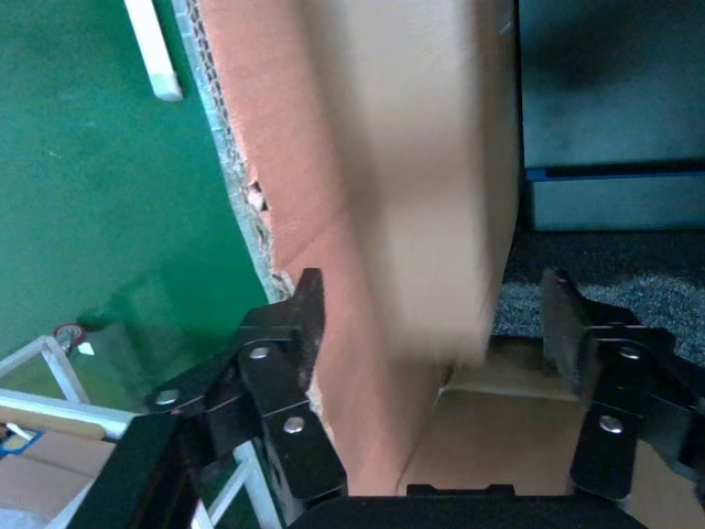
[request] Pixel (307, 213) is how far from pixel (261, 30), in centimetres? Leave out the unit.
[reply] 6.1
[request] What's farther from the viewpoint: pixel (647, 22) or pixel (316, 121)?
[reply] pixel (647, 22)
[request] pixel (307, 213) vs pixel (682, 422), which is further away
[reply] pixel (307, 213)
[request] From where this photo was taken, how far away is pixel (543, 21), in centimetres? Leave out the unit.
[reply] 31.4
[request] Pixel (261, 30) or pixel (652, 214), which one's closer?
[reply] pixel (261, 30)
[request] How far off is pixel (652, 214) from pixel (647, 22), in centimetres? Leave out the unit.
[reply] 12.4
